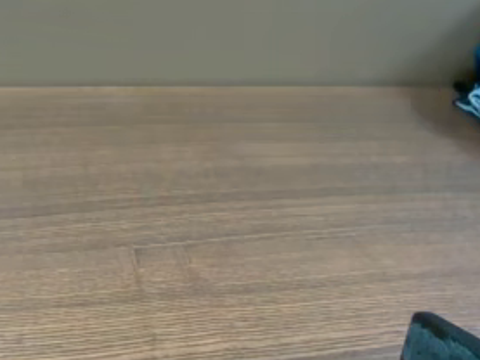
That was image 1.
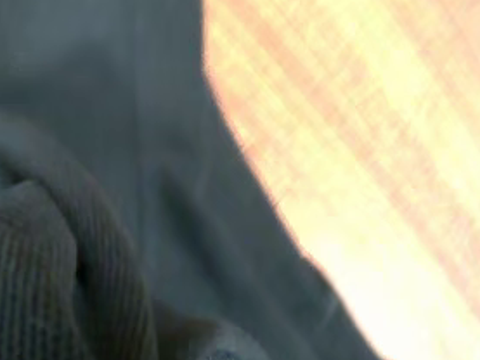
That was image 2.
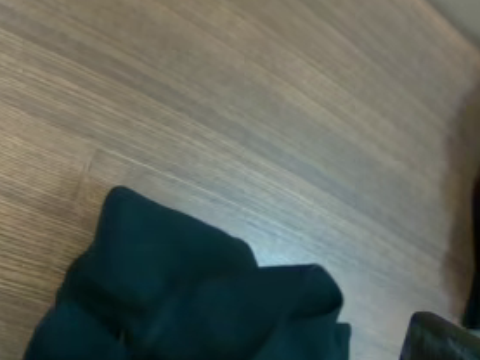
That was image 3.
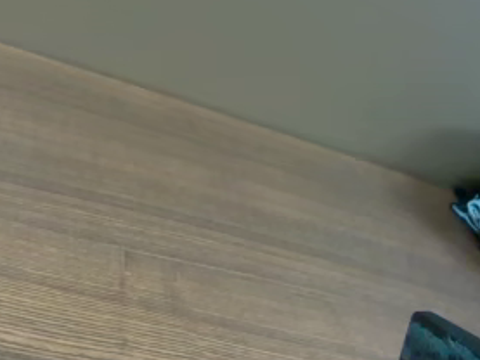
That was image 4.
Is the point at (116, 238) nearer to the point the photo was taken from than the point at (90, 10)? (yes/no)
yes
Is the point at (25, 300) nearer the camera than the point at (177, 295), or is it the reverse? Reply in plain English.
Of the point at (25, 300) and the point at (177, 295), nearest the camera position is the point at (25, 300).
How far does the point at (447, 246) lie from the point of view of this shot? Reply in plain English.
The estimated depth of the point at (447, 246) from the camera is 25.1 inches.
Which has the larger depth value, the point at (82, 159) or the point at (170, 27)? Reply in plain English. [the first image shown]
When the point at (82, 159) and the point at (170, 27) are compared by camera distance, the farther is the point at (170, 27).
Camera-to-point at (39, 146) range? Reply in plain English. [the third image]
The distance between the lens and the point at (39, 146) is 12.8 inches.
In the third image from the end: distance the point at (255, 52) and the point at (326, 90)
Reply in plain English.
A string stretched from the point at (255, 52) to the point at (326, 90) would measure 2.3 inches.
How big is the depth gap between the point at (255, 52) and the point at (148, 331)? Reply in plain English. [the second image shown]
Depth-wise, the point at (255, 52) exceeds the point at (148, 331) by 9.0 inches.
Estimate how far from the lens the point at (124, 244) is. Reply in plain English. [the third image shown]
The range from the camera to the point at (124, 244) is 13.8 inches.
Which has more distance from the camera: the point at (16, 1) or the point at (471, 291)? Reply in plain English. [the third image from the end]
Of the point at (471, 291) and the point at (16, 1), the more distant from the viewpoint is the point at (471, 291).
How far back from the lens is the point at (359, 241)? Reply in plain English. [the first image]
The distance between the camera and the point at (359, 241) comes out to 17.6 inches.
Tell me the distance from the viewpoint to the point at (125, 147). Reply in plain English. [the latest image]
The camera depth at the point at (125, 147) is 19.6 inches.
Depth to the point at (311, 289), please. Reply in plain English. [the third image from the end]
The depth of the point at (311, 289) is 13.3 inches.
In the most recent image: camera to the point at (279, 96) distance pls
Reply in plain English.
The distance between the lens and the point at (279, 96) is 26.3 inches.
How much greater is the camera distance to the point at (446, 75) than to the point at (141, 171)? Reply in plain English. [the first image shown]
Depth-wise, the point at (446, 75) exceeds the point at (141, 171) by 11.6 inches.
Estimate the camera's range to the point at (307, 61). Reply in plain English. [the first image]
The point at (307, 61) is at a depth of 27.0 inches.
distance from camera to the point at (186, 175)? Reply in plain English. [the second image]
The distance from the camera to the point at (186, 175) is 11.1 inches.
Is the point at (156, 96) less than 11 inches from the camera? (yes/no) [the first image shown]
no
